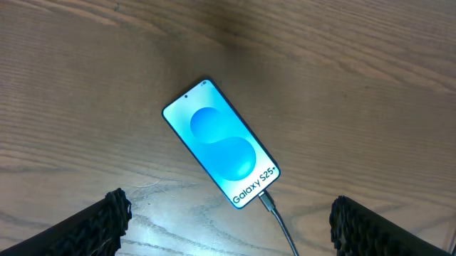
| the phone seen at <203, 118> lateral offset from jaws | Left by 3 cm. |
| the phone seen at <203, 118> forward offset from fingertips along the gripper's axis | 19 cm. |
